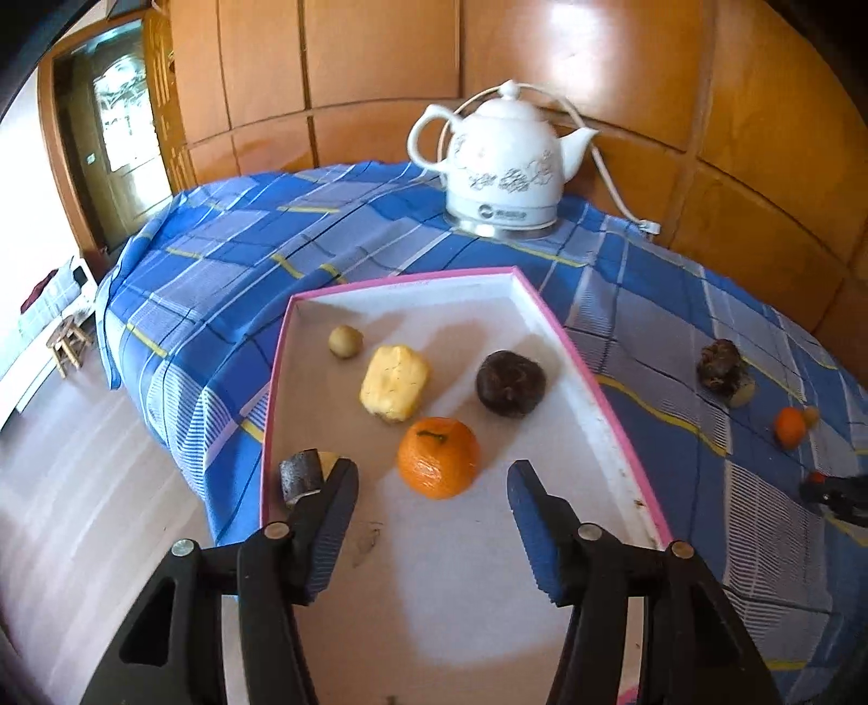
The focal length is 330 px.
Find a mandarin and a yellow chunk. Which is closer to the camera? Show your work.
Mandarin: at (438, 456), depth: about 14.8 cm
Yellow chunk: at (394, 390), depth: about 18.7 cm
Compare the depths: 14.8 < 18.7
Closer to the camera: mandarin
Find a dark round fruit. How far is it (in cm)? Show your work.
Location: (510, 382)
Opposite edges: (477, 371), (542, 399)
Size in pixels = sqrt((542 - 477)^2 + (399 - 371)^2) = 71 px
Physical size: about 4.3 cm
Depth = focal length * physical size / size in pixels = 330 * 4.3 / 71 = 20.0 cm
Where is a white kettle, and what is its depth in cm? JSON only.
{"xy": [502, 167], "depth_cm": 30.3}
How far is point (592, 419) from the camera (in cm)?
18.2
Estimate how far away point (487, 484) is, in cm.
17.3
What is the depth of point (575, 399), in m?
0.199
